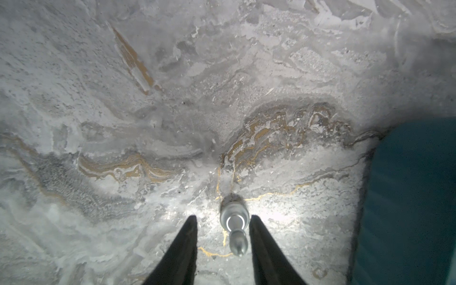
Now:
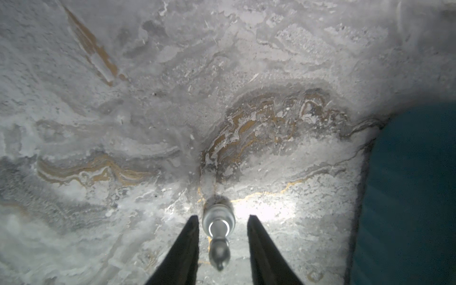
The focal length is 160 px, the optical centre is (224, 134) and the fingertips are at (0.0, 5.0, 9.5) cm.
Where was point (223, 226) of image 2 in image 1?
[239, 220]
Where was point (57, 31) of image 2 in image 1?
[105, 48]
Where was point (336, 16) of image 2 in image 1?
[341, 41]
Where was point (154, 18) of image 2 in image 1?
[186, 39]
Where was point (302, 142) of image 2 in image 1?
[310, 149]
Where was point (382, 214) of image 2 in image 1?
[380, 215]
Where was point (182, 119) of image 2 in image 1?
[206, 125]
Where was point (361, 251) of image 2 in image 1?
[363, 250]
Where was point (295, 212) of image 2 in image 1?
[302, 212]
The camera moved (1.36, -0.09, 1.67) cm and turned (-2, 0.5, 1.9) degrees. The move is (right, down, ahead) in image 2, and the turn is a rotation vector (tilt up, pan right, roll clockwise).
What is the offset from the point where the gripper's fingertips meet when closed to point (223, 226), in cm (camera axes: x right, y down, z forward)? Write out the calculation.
Same point in image 1: (239, 220)
Lens distortion: small
With the camera's turn undone = (239, 220) rotated by (2, -0.5, -1.9) degrees = (240, 212)
Parallax in x = 240 - 223 = 17 px
Pixels from centre = 240 - 224 = 16 px
Depth = (focal length * move right - pixels from centre * move ahead) / parallax = (160 * 1.36 - 16 * 1.67) / 17 = (217.6 - 26.72) / 17 = 190.88 / 17 = 11.2 cm
Right of the camera ≈ -0.1 cm
Down from the camera ≈ 6.0 cm
From the fingertips = (right, down, depth) - fingertips = (-0.1, 6.0, 11.2) - (0.0, 5.0, 9.5) = (-0.1, 1.0, 1.7) cm
Between the fingers? maybe
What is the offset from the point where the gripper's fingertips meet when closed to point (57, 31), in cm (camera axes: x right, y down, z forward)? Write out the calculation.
Same point in image 1: (105, 48)
Lens distortion: small
With the camera's turn undone = (105, 48) rotated by (2, -0.5, -1.9) degrees = (98, 44)
Parallax in x = 98 - 57 = 41 px
Pixels from centre = 98 - 224 = -126 px
Depth = (focal length * move right - pixels from centre * move ahead) / parallax = (160 * 1.36 - (-126) * 1.67) / 41 = (217.6 - (-210.42)) / 41 = 428.02 / 41 = 10.4 cm
Right of the camera ≈ -11.0 cm
Down from the camera ≈ -6.3 cm
From the fingertips = (right, down, depth) - fingertips = (-11.0, -6.3, 10.4) - (0.0, 5.0, 9.5) = (-11.0, -11.3, 0.9) cm
Between the fingers? no
